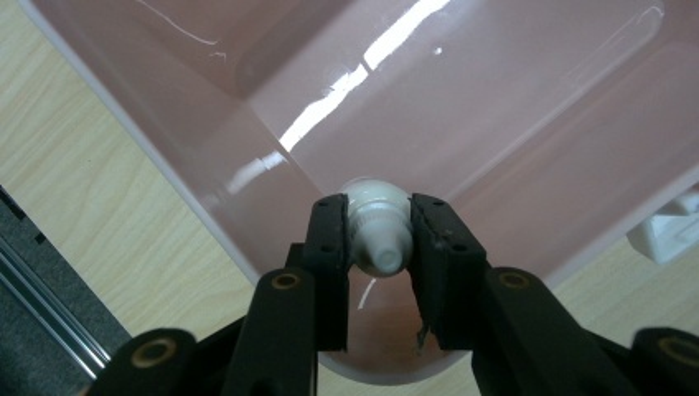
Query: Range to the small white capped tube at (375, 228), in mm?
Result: 91
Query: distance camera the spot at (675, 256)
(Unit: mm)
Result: 103
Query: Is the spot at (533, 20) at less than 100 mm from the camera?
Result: No
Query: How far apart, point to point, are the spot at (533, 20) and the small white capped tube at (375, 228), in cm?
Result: 17.7
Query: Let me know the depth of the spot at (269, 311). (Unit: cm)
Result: 6.1
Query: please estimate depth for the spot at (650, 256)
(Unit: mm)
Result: 103
